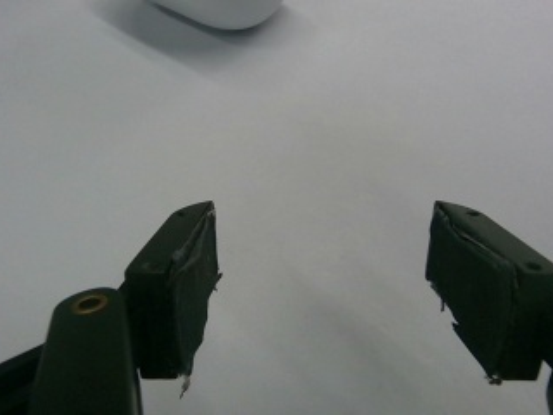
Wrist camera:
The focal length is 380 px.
[request] The spot at pixel <56, 87> — depth? In mm, please. Answer in JSON.
[reply] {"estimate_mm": 232}
[request] please estimate depth for the spot at pixel <161, 315>
In mm, please. Answer in JSON.
[reply] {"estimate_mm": 71}
[request] When you look at this photo, can you tell me which of the two, the spot at pixel <211, 187> or the spot at pixel <216, 362>, is positioned farther away from the camera that took it? Answer in JSON.
[reply] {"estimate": "spot at pixel <211, 187>"}
